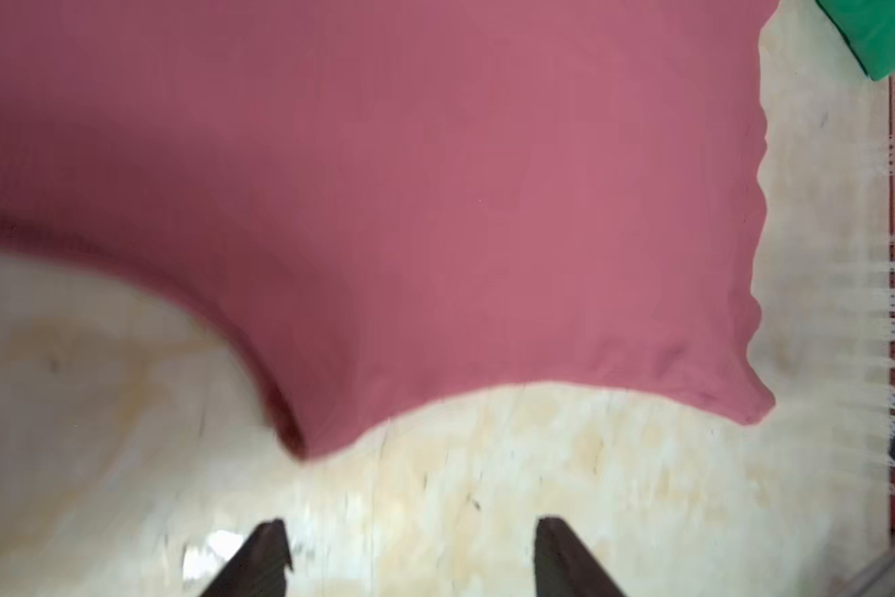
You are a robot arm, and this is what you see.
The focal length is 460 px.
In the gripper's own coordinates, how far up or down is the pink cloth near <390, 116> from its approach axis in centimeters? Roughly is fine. 6 cm up
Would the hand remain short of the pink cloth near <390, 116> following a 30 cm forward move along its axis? no
